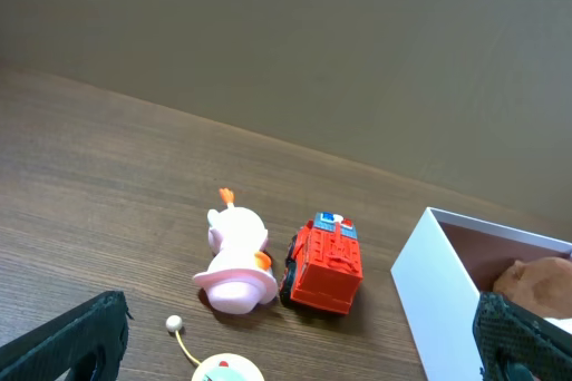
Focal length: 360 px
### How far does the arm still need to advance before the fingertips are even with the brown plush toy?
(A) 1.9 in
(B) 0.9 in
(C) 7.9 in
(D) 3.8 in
C

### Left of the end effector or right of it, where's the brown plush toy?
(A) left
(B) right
B

